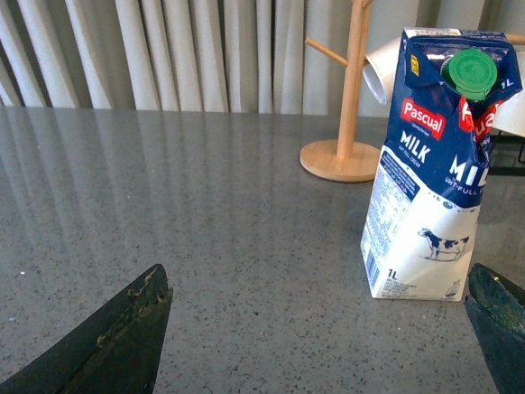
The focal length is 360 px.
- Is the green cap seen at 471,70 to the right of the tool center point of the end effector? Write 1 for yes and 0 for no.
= 1
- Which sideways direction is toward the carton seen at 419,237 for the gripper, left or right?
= right
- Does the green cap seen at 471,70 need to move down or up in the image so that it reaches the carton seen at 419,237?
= down
